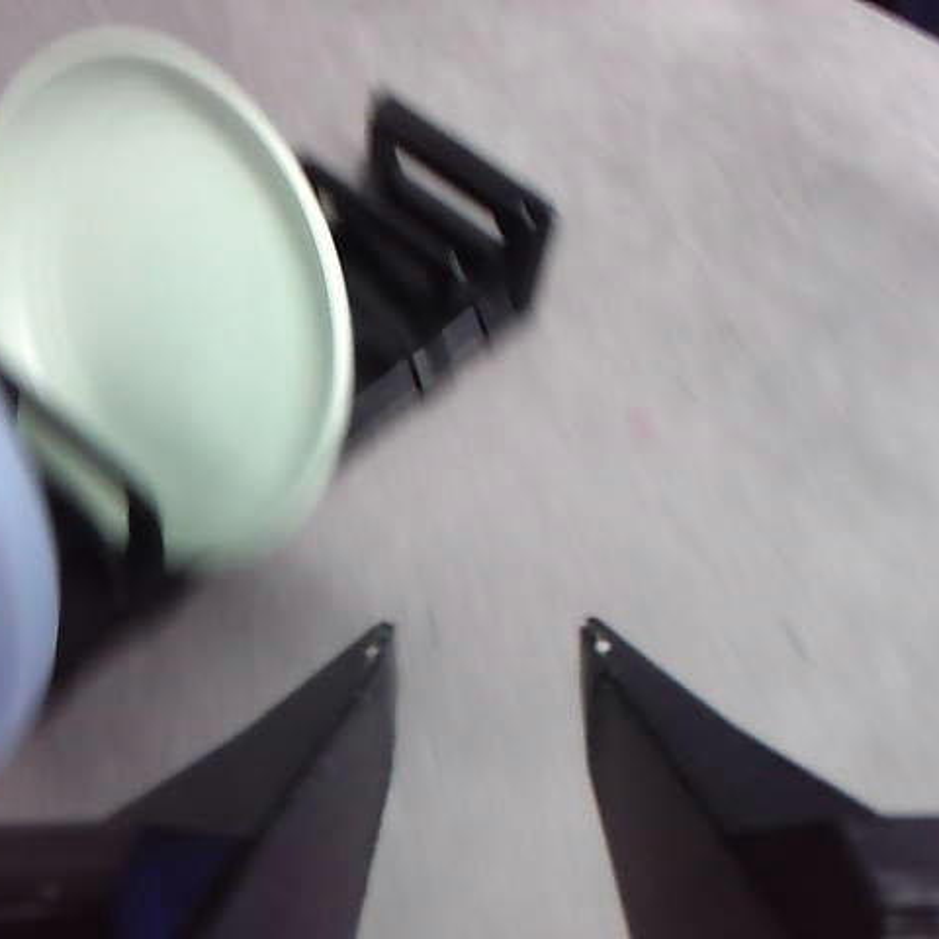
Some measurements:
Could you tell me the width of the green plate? Maybe 18.8 cm.
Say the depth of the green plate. Roughly 34.6 cm.
